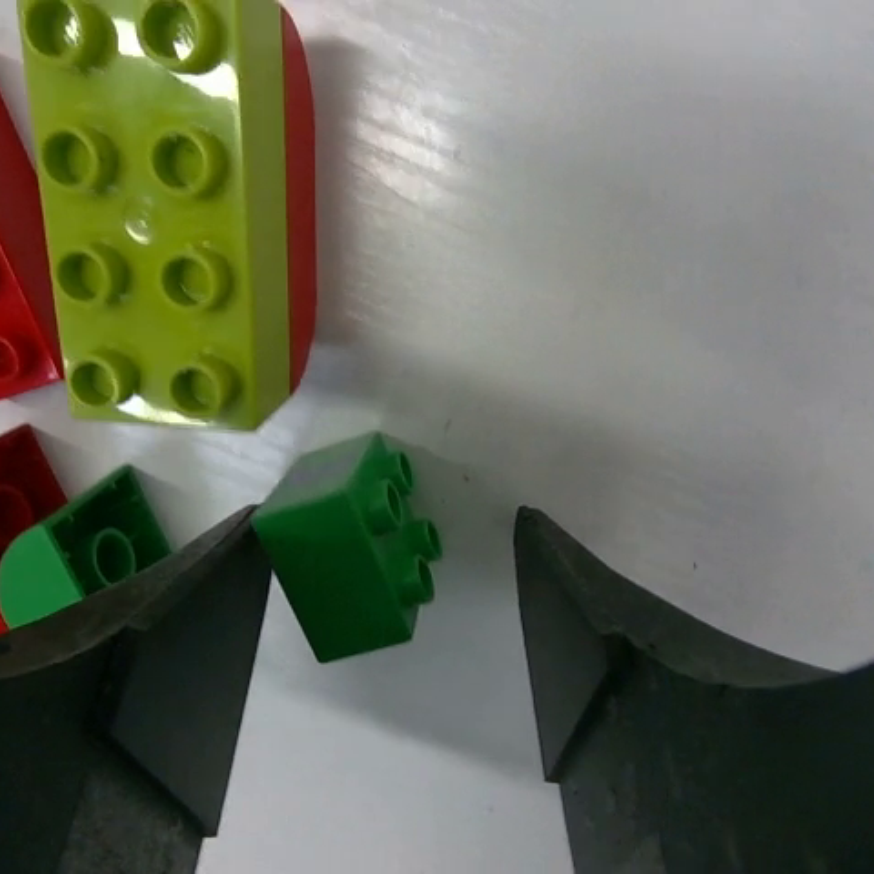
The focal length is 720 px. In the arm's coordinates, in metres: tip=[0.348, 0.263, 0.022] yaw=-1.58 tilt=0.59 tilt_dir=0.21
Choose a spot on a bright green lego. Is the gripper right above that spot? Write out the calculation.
Bright green lego: at (157, 95)
Spot straight below the gripper: (390, 523)
Gap right in the image: about -0.024 m
Gap up in the image: about 0.077 m
Image right, in the arm's axes = (cos(yaw), sin(yaw)) = (cos(-1.58), sin(-1.58)) = (-0.009, -1.000)
Image up, in the arm's axes = (-sin(yaw), cos(yaw)) = (1.000, -0.009)
Move = gap right * image right + gap up * image up = -0.024 * (-0.009, -1.000) + 0.077 * (1.000, -0.009) = (0.077, 0.023) m
New position = tip + move = (0.348, 0.263) + (0.077, 0.023) = (0.425, 0.286) m
Length of the move = sqrt(0.077^2 + 0.023^2) = 0.080 m
Lined up (within 0.02 m)? 0.080 >= 0.02, so no
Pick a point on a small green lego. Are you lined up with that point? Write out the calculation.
Small green lego: at (104, 536)
Spot straight below the gripper: (390, 523)
Gap right in the image: about -0.056 m
Gap up in the image: about -0.002 m
Image right, in the arm's axes = (cos(yaw), sin(yaw)) = (cos(-1.58), sin(-1.58)) = (-0.009, -1.000)
Image up, in the arm's axes = (-sin(yaw), cos(yaw)) = (1.000, -0.009)
Move = gap right * image right + gap up * image up = -0.056 * (-0.009, -1.000) + (-0.002) * (1.000, -0.009) = (-0.001, 0.056) m
New position = tip + move = (0.348, 0.263) + (-0.001, 0.056) = (0.347, 0.319) m
Length of the move = sqrt((-0.001)^2 + 0.056^2) = 0.056 m
Lined up (within 0.02 m)? 0.056 >= 0.02, so no
